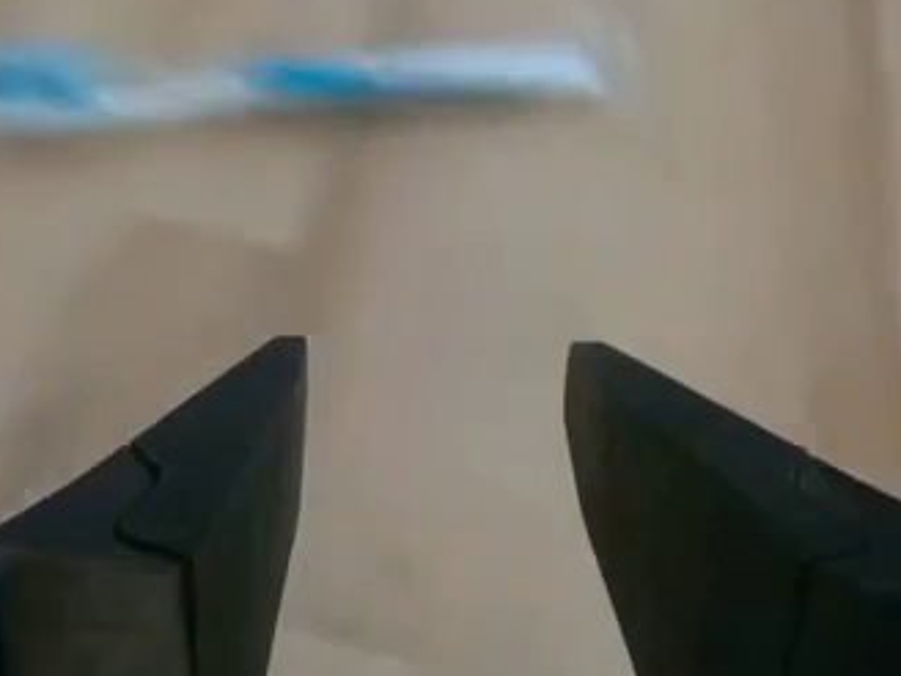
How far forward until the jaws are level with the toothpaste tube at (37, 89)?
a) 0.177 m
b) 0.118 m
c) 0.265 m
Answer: b) 0.118 m
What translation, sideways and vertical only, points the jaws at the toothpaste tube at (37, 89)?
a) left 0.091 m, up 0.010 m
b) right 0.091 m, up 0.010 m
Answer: a) left 0.091 m, up 0.010 m
